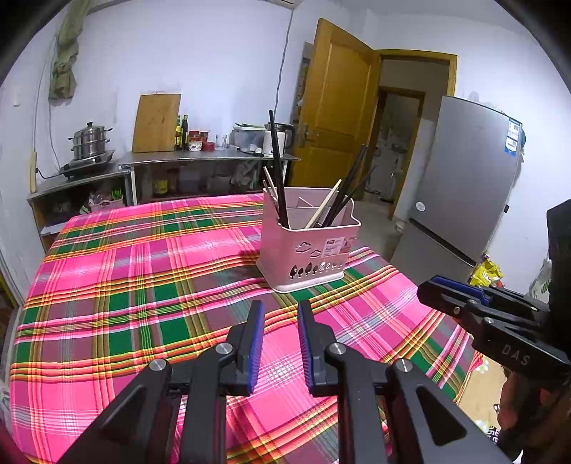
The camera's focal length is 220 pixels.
1. What's the camera depth reading for the pink utensil basket near [306, 250]? In inches, please.
12.7
2. What depth would a depth sensor at the camera report for the open wooden door near [332, 114]? In inches, please.
58.9
3. how about pixel [374, 187], is it farther than 200 inches from the camera
(yes/no)
No.
4. Where in the image can you see the plaid tablecloth?
[142, 292]
5. Locate the grey fridge and estimate the distance from the camera (inches).
[464, 185], 30.4 inches
